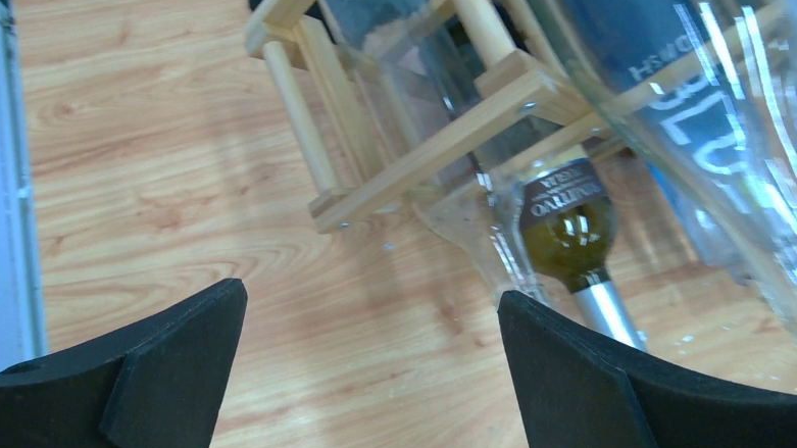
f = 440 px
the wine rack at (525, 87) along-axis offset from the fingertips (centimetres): 6.2
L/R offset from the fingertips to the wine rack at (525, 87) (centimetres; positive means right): 5.4
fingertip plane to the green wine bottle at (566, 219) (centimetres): 11.3
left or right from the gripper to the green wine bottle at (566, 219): right
